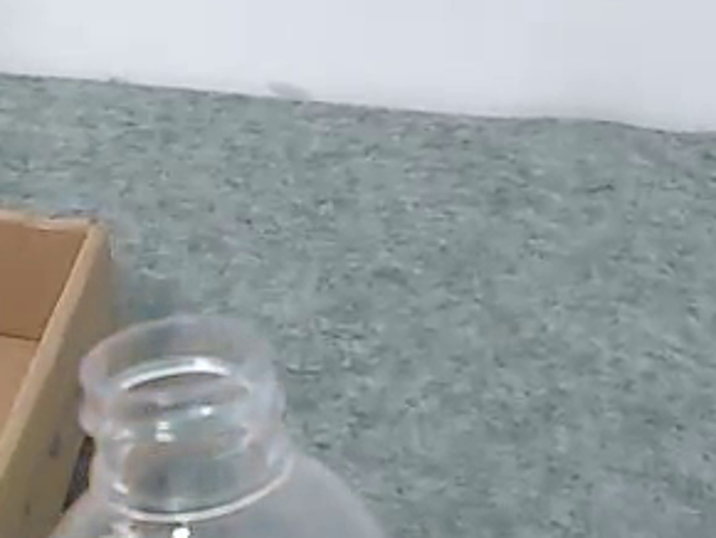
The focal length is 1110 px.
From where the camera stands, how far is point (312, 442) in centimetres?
31.4

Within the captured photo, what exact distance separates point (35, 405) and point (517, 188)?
199mm

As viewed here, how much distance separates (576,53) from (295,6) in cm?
10.2

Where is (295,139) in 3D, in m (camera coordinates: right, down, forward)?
(-0.023, -0.047, 0.409)

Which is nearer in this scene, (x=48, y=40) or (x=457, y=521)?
(x=457, y=521)

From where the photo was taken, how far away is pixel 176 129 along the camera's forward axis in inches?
16.12

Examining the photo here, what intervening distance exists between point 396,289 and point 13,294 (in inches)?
4.69

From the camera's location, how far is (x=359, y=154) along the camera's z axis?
40.4 cm

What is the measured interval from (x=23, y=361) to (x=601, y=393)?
6.81 inches

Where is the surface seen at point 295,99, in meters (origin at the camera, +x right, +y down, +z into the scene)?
(-0.024, -0.064, 0.429)

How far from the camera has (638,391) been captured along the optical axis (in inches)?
13.20

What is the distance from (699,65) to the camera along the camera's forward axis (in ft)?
1.365

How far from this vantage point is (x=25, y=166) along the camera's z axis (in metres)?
0.390

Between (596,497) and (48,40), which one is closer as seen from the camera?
(596,497)

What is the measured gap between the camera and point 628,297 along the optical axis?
0.362 meters

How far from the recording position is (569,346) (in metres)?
0.346

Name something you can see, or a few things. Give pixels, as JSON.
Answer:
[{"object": "uncapped clear bottle", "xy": [186, 440]}]
